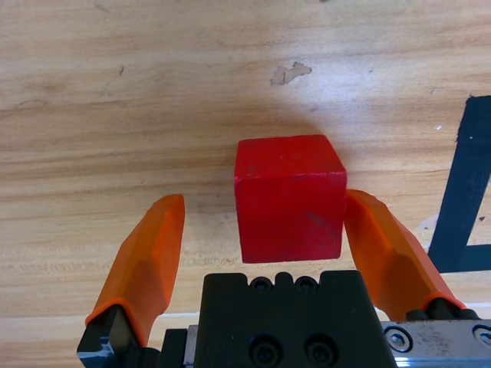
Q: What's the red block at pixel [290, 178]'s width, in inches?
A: approximately 1.5 inches
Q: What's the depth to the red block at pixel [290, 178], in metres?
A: approximately 0.101 metres
